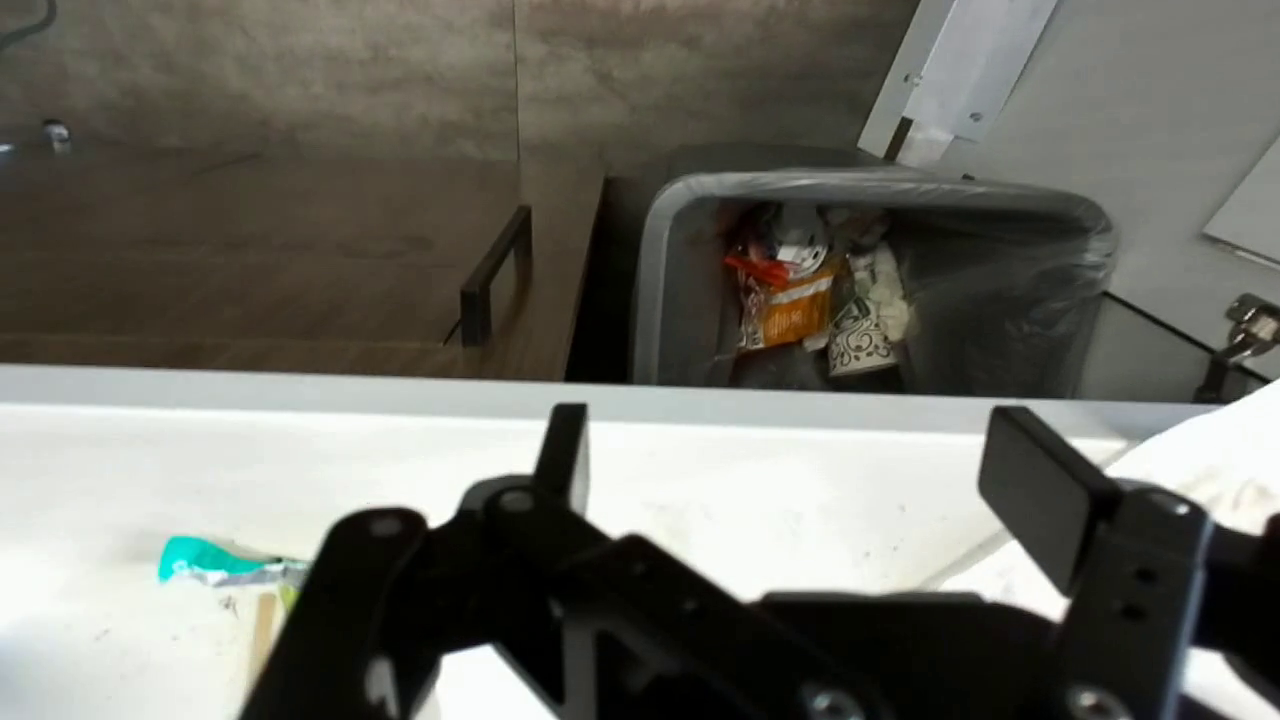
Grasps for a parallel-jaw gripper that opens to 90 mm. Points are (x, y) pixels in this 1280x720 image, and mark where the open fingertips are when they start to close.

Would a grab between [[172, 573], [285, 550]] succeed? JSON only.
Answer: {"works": false, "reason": "slips"}

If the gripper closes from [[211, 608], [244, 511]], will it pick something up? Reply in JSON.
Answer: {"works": true}

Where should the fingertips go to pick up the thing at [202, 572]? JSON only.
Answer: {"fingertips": [[217, 590], [239, 531]]}

